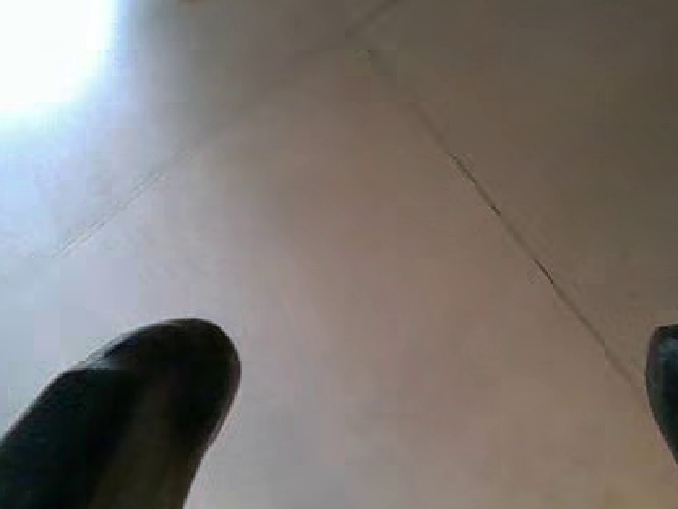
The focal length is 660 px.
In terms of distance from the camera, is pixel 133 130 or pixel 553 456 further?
pixel 133 130

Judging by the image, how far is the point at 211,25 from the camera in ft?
2.658

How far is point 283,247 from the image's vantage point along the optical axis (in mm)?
729

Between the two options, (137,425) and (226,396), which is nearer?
(137,425)

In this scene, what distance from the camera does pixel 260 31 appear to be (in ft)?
2.626

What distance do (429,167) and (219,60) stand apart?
28.5 centimetres

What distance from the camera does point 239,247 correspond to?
2.420 feet

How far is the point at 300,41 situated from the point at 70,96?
28.2 cm

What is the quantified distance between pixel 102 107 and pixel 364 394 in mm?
460

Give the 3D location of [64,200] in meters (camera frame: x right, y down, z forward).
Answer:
(-0.314, -0.062, 0.786)

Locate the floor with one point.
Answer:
(414, 219)

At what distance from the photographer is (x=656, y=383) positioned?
96mm

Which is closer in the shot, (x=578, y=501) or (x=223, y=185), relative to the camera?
(x=578, y=501)

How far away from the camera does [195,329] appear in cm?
9.7

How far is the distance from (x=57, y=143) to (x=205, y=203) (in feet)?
0.654

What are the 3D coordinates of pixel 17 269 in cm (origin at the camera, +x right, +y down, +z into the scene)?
(-36.3, 1.8, 77.8)

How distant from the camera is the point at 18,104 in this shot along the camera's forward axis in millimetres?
830

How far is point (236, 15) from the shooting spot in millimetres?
809
